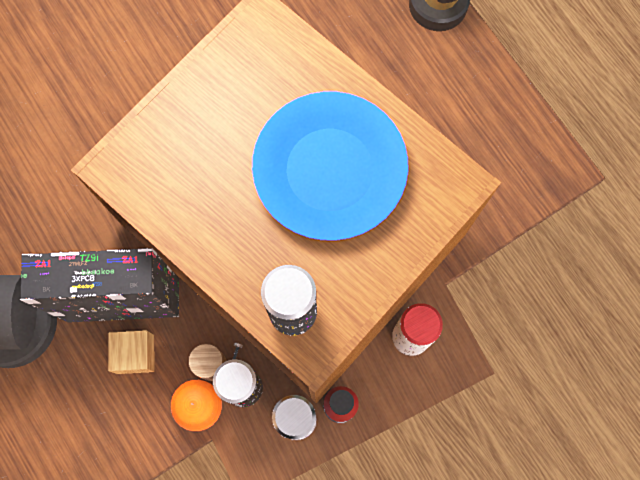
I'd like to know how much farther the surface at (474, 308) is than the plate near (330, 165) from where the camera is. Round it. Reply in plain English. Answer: About 1.10 meters further away.
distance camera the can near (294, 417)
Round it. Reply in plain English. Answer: Roughly 1.04 meters from the viewpoint.
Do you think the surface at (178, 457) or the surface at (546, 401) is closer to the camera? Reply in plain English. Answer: The surface at (178, 457) is nearer the lens.
